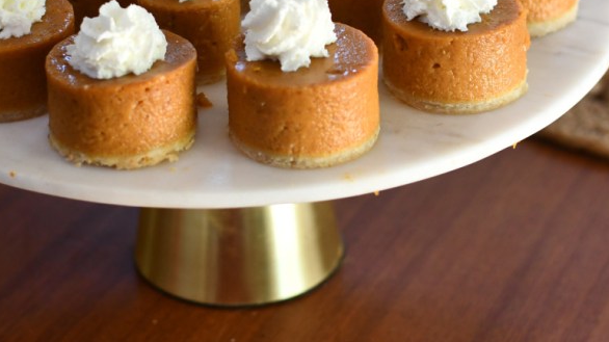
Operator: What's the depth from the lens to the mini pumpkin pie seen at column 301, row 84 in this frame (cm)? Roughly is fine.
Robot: 63 centimeters
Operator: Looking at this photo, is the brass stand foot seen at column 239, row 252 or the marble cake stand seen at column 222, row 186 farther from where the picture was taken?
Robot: the brass stand foot
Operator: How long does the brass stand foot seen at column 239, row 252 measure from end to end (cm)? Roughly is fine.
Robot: 8 centimeters
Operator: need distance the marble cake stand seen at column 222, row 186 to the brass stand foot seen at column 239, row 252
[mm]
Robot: 120 millimeters
